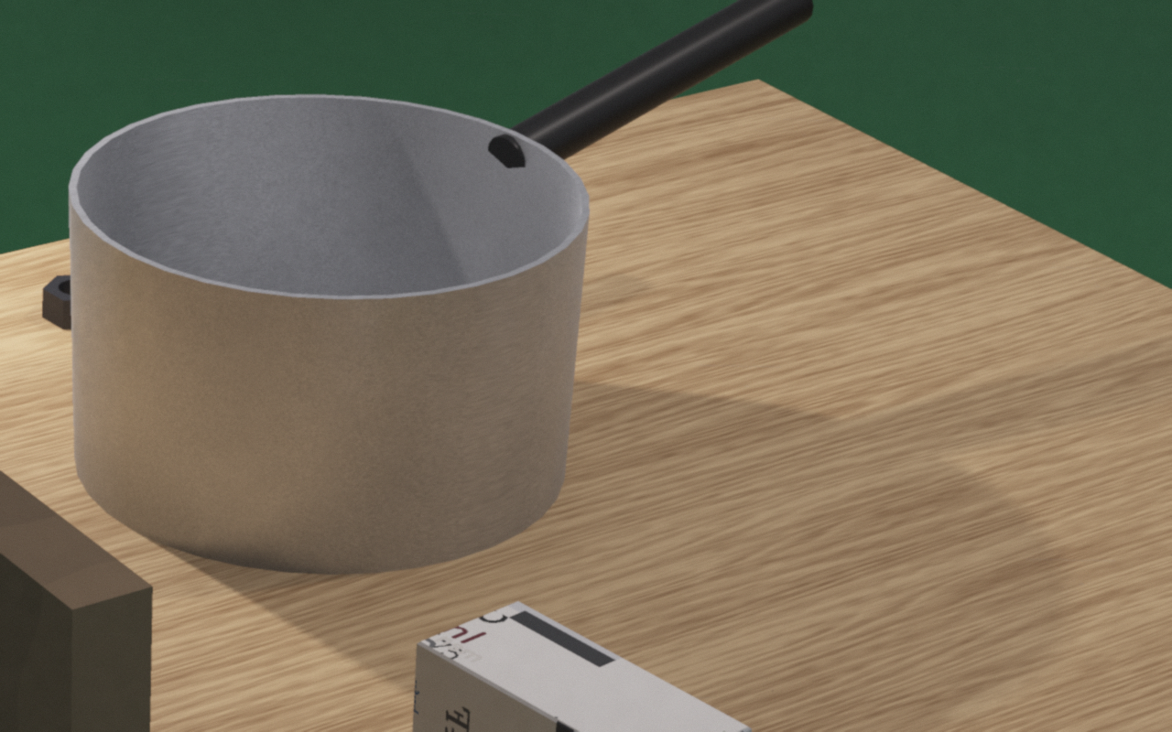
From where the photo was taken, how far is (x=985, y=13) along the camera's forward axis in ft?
13.991

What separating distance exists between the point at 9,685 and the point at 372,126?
80.5 cm

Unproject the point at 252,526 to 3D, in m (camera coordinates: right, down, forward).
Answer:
(-0.125, 0.060, 1.570)

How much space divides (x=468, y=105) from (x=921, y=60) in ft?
1.570

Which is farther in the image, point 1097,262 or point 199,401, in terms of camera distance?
point 1097,262

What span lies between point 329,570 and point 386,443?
0.186 ft

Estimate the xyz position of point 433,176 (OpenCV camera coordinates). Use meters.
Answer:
(-0.062, -0.077, 1.708)

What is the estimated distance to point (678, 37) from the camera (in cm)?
173.8

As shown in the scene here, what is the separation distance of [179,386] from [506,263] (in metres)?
0.192

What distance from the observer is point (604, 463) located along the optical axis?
1675 mm

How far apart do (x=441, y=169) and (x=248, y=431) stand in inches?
7.73

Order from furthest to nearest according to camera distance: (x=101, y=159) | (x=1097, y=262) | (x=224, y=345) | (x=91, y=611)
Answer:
(x=1097, y=262) > (x=101, y=159) > (x=224, y=345) > (x=91, y=611)

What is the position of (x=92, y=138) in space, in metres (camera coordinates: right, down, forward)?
(-0.449, -0.207, 3.825)

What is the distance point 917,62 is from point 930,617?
2.589 m

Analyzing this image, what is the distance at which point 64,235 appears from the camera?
362.4cm

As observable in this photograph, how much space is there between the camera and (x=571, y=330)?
63.44 inches

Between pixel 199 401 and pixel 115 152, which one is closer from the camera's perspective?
pixel 199 401

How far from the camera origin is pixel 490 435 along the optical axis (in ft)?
5.180

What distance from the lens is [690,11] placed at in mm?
4218

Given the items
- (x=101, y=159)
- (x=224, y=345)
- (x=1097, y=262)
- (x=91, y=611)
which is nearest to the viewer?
(x=91, y=611)

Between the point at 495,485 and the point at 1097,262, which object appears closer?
the point at 495,485

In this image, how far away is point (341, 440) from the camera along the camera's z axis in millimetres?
1551

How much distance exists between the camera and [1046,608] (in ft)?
5.204
